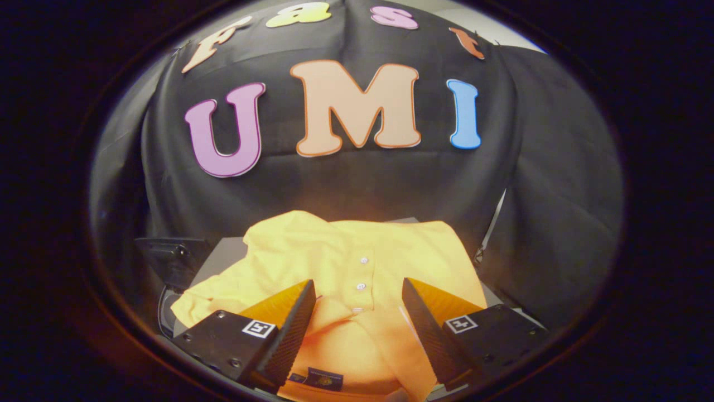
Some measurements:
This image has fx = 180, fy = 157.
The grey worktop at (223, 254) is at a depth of 234 millimetres.
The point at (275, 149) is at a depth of 424 millimetres.
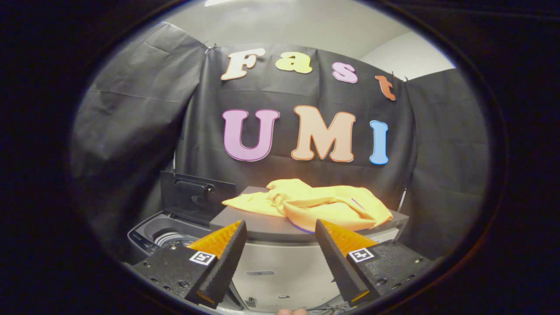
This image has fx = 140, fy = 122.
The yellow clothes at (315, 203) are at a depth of 209 millimetres.
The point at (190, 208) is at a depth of 461 millimetres.
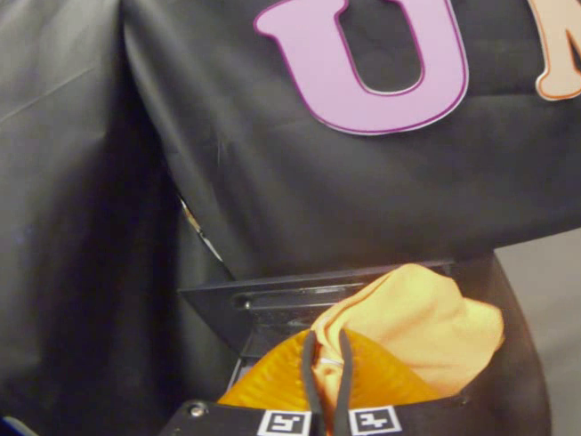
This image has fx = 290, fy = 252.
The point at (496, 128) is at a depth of 351 millimetres.
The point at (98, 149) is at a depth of 346 millimetres.
